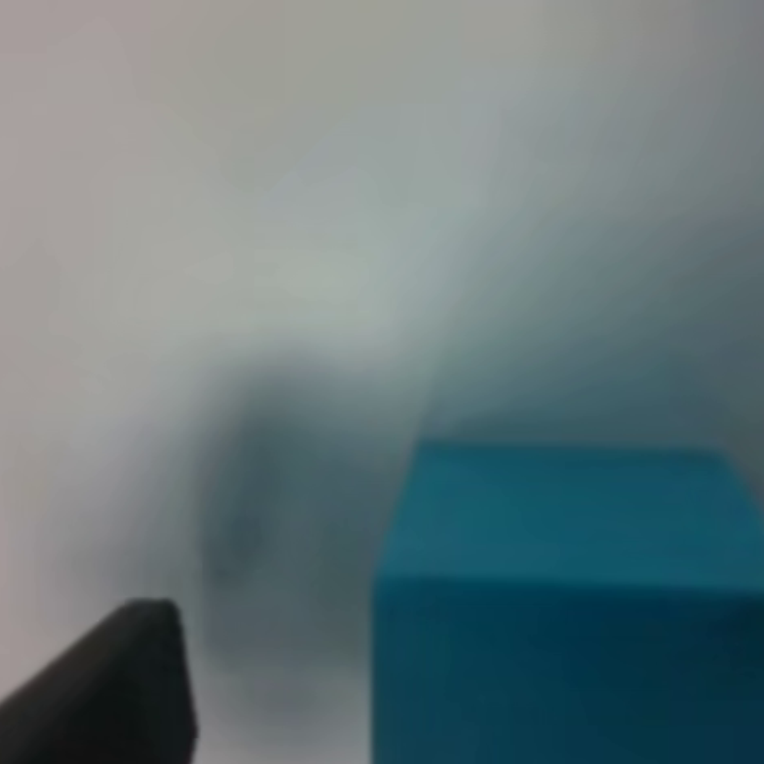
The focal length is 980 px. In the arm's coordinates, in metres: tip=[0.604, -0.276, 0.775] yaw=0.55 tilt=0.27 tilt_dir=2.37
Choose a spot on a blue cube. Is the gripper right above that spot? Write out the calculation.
Blue cube: at (591, 614)
Where the gripper would land: (485, 635)
Error right in the image ≈ 0.011 m
Error up in the image ≈ 0.011 m
Image right, in the arm's axes = (cos(yaw), sin(yaw)) = (cos(0.55), sin(0.55)) = (0.853, 0.523)
Image up, in the arm's axes = (-sin(yaw), cos(yaw)) = (-0.523, 0.853)
Move = error right · image right + error up · image up = 0.011 · (0.853, 0.523) + 0.011 · (-0.523, 0.853) = (0.004, 0.015) m
New position = tip + move = (0.604, -0.276) + (0.004, 0.015) = (0.608, -0.261) m
Distance to move = √(0.004² + 0.015²) = 0.016 m
Lined up (within 0.02 m)? 0.016 < 0.02, so yes
